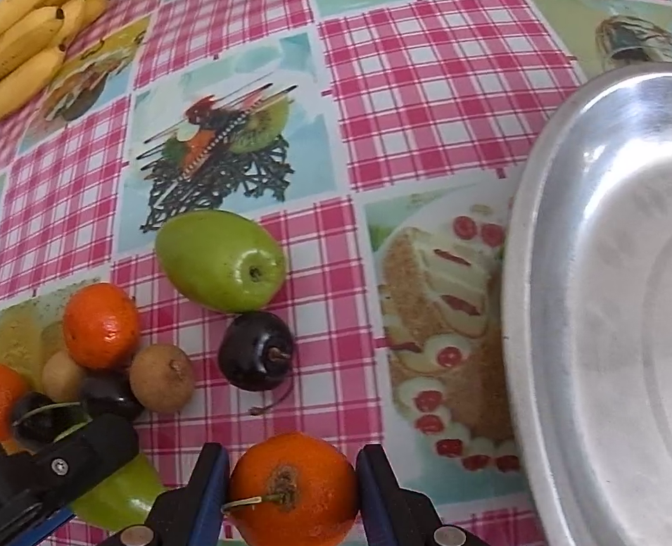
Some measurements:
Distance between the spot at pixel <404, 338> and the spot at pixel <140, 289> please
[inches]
~4.8in.
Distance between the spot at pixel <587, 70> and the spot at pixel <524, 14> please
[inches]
~2.0in.
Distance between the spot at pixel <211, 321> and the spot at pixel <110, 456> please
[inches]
~2.7in.
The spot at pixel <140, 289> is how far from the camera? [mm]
~187mm.
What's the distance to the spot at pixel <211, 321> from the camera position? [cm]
~17.1cm.
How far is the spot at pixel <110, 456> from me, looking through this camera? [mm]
~119mm.
